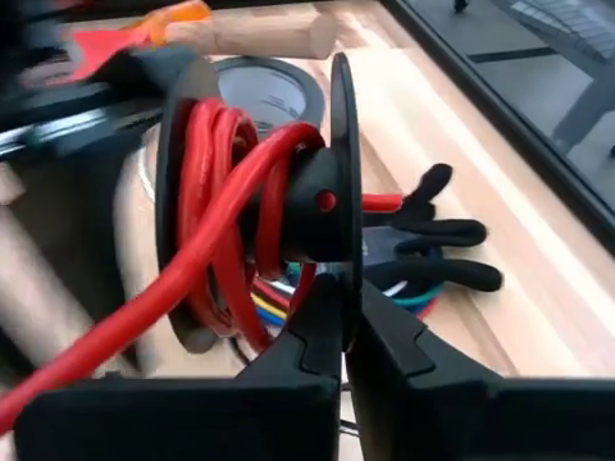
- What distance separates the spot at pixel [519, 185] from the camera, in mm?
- Somewhere near 391 mm.
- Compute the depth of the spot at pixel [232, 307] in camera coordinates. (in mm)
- Somewhere near 103 mm.
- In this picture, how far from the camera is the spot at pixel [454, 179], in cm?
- Roughly 38.5 cm from the viewpoint.
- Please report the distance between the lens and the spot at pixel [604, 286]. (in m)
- Estimated at 0.332 m.
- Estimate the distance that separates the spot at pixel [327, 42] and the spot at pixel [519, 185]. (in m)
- They're about 0.234 m apart.
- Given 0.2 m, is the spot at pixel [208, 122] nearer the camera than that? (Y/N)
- Y
